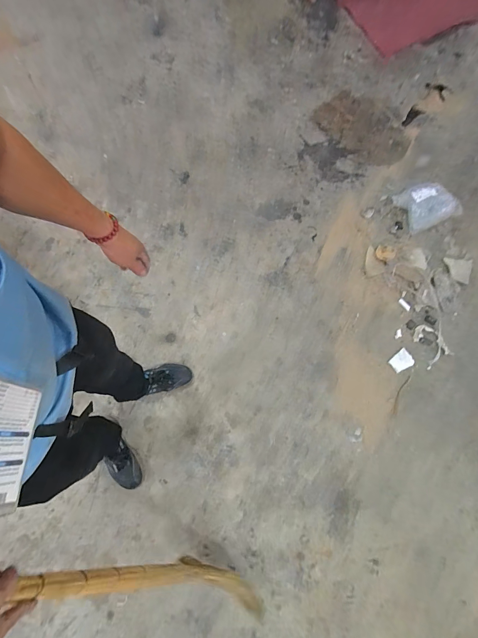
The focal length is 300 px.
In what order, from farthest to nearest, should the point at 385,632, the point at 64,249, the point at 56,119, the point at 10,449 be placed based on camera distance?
1. the point at 56,119
2. the point at 64,249
3. the point at 385,632
4. the point at 10,449

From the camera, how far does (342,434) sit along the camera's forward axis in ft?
3.671

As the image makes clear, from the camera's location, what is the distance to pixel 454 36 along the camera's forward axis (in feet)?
4.714

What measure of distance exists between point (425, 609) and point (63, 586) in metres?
1.138

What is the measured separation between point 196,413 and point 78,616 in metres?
0.736

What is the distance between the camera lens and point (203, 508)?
42.35 inches

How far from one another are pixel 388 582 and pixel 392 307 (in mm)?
954

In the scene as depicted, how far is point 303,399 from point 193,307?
1.843 feet

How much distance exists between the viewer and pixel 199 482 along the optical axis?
1094mm

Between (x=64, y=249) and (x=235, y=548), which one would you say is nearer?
(x=235, y=548)

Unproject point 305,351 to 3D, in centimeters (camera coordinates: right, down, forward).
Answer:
(26.1, 12.8, 119.5)

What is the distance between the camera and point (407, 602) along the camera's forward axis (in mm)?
995

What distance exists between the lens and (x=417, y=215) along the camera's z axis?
1295 mm

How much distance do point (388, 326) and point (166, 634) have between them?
131.3 centimetres

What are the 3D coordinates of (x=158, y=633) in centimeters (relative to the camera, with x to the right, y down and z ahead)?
(-26.2, 102.2, 99.1)

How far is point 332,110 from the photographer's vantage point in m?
1.437

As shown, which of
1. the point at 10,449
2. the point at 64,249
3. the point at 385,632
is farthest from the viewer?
the point at 64,249

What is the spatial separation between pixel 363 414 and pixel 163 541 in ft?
2.732

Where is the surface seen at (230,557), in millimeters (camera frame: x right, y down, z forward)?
(-27, 807, 1032)

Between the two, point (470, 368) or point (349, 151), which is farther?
point (349, 151)

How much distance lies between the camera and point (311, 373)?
3.841 feet

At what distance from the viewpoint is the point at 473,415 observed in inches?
44.13

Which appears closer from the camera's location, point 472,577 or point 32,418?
point 32,418
